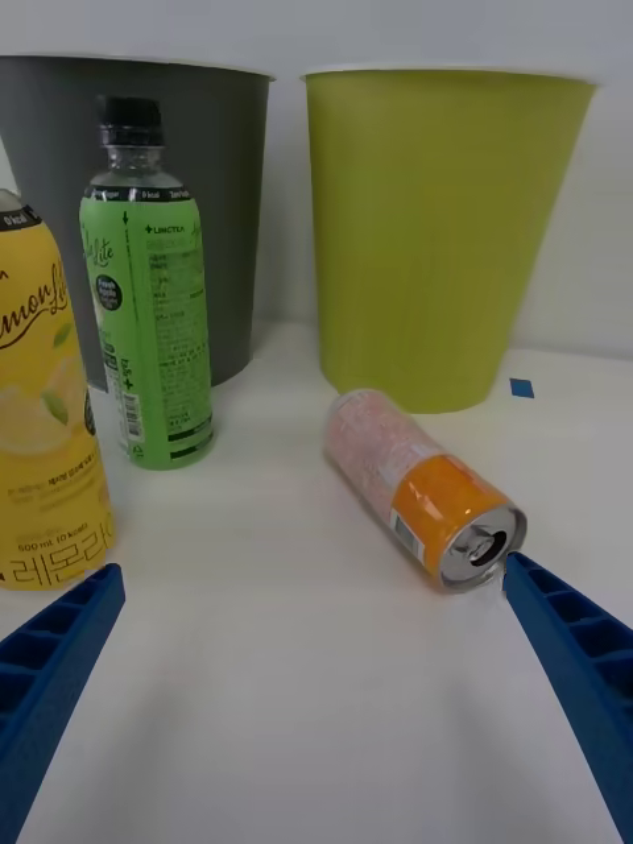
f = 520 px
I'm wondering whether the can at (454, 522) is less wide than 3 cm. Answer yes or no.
No
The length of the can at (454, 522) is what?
13.3 cm
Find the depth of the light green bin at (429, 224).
33.4 cm
